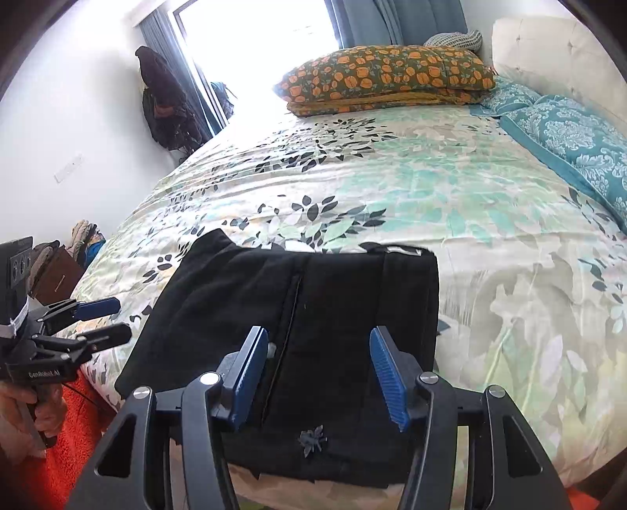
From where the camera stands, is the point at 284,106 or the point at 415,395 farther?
the point at 284,106

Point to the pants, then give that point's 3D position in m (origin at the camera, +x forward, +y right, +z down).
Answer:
(314, 298), at (0.190, -0.002, 0.023)

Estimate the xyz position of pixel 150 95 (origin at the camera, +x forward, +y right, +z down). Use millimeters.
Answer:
(1530, -1715, -1800)

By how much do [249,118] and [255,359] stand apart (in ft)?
5.769

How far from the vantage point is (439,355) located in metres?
0.183

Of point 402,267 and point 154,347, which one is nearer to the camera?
point 402,267

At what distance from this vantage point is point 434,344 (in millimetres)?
146

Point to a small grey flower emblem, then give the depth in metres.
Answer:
(312, 439), 0.127 metres

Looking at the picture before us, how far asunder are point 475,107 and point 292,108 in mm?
824

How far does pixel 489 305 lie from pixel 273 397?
0.214 metres

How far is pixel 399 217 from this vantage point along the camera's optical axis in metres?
0.332

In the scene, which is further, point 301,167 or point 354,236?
point 301,167

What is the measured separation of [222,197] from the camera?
536mm

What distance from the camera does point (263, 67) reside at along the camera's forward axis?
2.242 meters

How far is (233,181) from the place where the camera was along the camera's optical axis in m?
0.584

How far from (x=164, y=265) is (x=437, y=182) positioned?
1.739 ft

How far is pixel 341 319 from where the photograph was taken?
173mm

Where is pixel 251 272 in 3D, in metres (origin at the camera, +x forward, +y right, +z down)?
(0.239, -0.066, 0.002)

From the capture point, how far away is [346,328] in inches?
6.57
